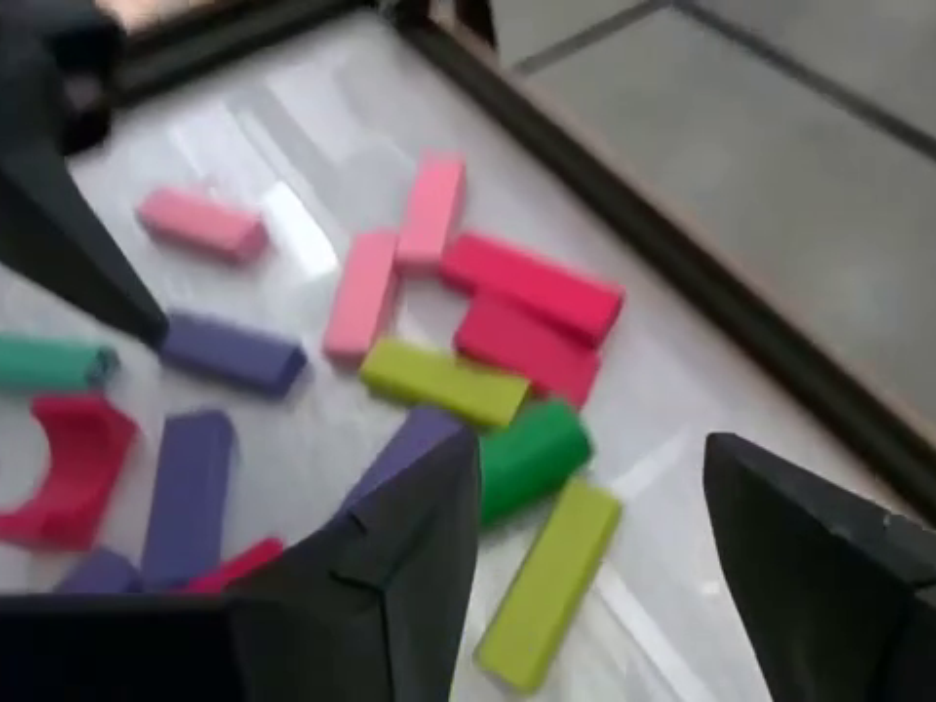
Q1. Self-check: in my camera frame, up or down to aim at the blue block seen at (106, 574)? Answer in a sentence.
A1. To face the blue block seen at (106, 574) head-on, the arm should shift in its camera frame down.

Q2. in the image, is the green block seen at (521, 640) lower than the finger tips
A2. Yes.

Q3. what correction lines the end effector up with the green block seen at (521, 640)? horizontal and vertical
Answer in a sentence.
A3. The horizontal and vertical correction to target the green block seen at (521, 640) is 1.5 cm left and 12.2 cm down.

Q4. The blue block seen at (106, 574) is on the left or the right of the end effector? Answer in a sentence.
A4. To grasp the blue block seen at (106, 574), the jaws have to slide left.

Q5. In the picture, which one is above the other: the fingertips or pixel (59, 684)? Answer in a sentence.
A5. In the picture, the fingertips are above pixel (59, 684).

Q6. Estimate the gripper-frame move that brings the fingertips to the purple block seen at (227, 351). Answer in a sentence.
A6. The fingertips will meet the purple block seen at (227, 351) after a gripper-frame move of 15.8 cm left, 5.2 cm down and 18.8 cm forward.

